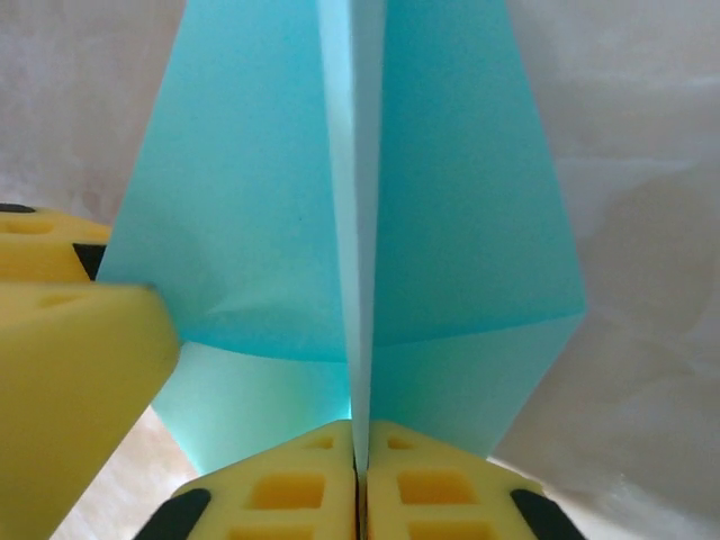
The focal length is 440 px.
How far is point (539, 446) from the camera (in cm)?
9.1
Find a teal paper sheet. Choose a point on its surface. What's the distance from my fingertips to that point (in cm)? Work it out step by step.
Where the fingertips would meet: pixel (363, 442), depth ~ 9.3 cm
Teal paper sheet: pixel (326, 244), depth ~ 8.4 cm
Ahead = object depth - fingertip depth = 8.4 - 9.3 = -0.9 cm
Right of the fingertips ~ -0.7 cm
Down from the fingertips ~ -4.1 cm
Distance = sqrt(ahead**2 + right**2 + down**2) = sqrt((-0.9)**2 + (-0.7)**2 + (-4.1)**2) = 4.3 cm
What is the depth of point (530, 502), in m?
0.061
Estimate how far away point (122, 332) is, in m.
0.071
